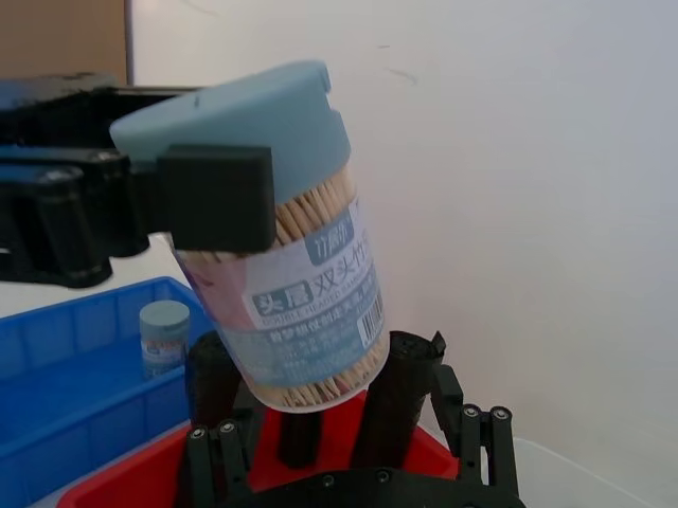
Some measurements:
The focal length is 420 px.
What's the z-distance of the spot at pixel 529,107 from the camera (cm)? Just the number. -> 33.1
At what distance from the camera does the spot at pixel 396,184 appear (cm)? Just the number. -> 42.8
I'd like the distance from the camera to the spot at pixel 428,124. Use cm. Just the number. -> 39.1
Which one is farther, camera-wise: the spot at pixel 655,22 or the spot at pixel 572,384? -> spot at pixel 572,384
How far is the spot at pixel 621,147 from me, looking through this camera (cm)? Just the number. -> 29.7
